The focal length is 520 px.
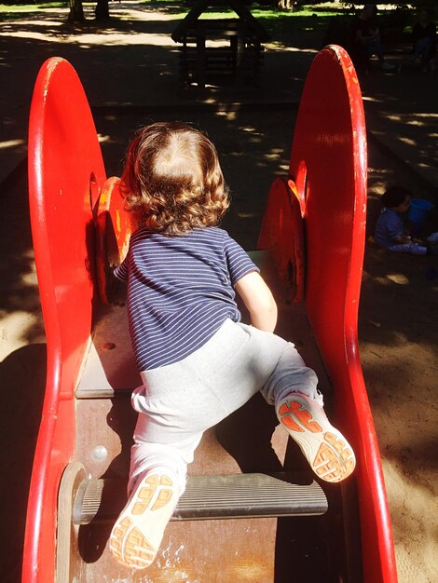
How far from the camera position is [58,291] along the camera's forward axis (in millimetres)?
1742

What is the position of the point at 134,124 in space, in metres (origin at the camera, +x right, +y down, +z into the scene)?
(-1.08, -2.15, 6.68)

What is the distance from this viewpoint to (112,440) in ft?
6.12

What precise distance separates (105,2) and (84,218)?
17.5m

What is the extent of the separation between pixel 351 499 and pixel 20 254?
310cm

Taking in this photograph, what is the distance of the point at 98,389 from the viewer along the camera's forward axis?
1886 millimetres

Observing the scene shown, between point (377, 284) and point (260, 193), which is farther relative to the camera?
point (260, 193)

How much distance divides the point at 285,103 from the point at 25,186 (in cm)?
395

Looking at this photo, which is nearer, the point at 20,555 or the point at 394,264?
the point at 20,555

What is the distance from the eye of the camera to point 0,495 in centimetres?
218

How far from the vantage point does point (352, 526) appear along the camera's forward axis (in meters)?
1.66

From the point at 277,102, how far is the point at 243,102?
1.55 feet

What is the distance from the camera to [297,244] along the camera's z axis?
2227 mm

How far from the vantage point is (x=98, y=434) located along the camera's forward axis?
6.16 ft

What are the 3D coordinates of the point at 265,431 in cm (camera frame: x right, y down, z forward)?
(17, 51, 188)

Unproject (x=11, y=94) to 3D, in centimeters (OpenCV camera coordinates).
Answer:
(-311, -295, 779)

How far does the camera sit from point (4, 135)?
6008 mm

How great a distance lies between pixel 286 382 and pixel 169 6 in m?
26.1

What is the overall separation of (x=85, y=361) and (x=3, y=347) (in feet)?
4.02

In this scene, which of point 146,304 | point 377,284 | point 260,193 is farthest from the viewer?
point 260,193

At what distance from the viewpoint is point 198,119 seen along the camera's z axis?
6.93m

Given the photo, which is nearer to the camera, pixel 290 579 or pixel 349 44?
pixel 290 579

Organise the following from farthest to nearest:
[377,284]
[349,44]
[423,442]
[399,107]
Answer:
[349,44] → [399,107] → [377,284] → [423,442]
